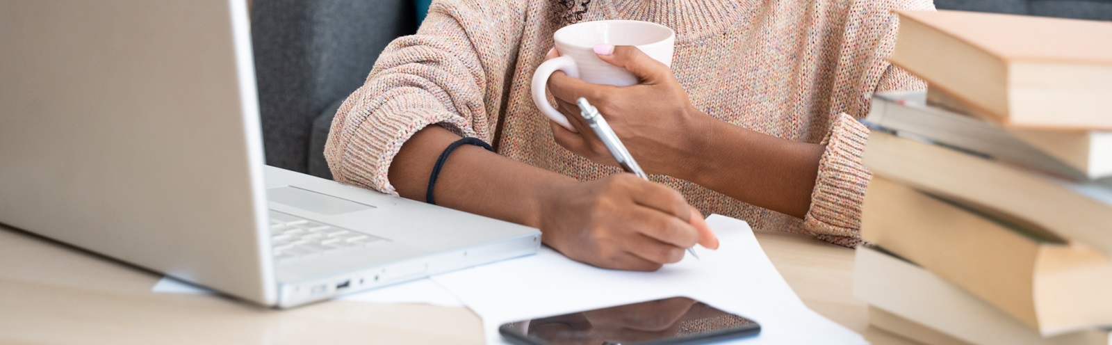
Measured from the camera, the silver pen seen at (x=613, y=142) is 88 cm away.
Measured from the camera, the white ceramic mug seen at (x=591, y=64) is 99 cm away.
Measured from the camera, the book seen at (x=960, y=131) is 71 cm away.
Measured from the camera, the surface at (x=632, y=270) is 85 cm away.
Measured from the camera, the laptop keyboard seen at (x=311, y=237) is 83 cm away.
